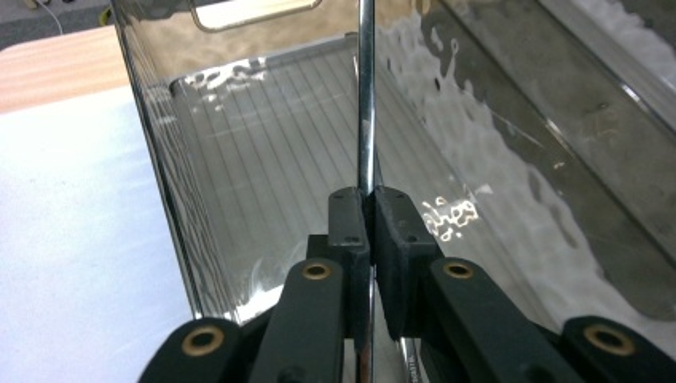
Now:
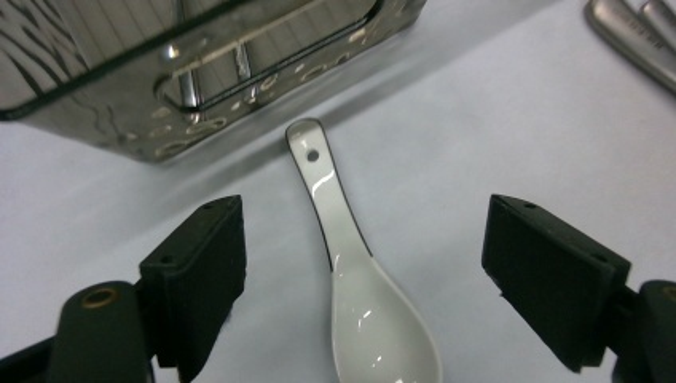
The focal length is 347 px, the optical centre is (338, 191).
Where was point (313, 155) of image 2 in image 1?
out of view
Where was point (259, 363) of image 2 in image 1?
out of view
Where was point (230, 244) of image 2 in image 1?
on the gripper
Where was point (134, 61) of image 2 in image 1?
moved
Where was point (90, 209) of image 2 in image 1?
out of view
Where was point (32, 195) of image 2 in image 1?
out of view
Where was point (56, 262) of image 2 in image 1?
out of view
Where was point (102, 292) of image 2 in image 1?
on the gripper
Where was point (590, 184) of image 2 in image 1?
out of view
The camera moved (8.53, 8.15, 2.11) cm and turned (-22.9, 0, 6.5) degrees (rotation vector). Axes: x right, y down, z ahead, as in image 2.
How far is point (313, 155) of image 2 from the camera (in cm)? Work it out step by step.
Match in image 1: out of view, so can't triangulate
Depth ≈ 15.7 cm
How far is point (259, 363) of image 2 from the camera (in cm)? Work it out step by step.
Match in image 1: out of view, so can't triangulate
Depth ≈ 15.5 cm
